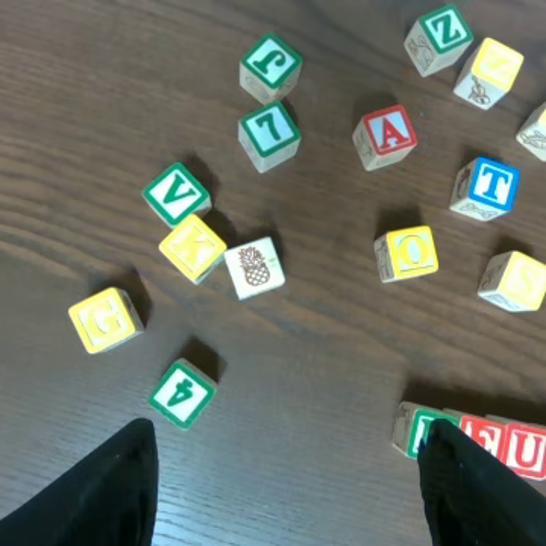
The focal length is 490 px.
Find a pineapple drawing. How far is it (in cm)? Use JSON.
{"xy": [249, 257], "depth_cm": 29.9}
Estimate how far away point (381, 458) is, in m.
0.323
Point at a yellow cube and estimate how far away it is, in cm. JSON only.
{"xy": [193, 247], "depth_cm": 29.7}
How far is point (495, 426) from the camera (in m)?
0.303
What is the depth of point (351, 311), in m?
0.332
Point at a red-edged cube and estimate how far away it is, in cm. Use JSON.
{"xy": [384, 137], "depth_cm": 31.6}
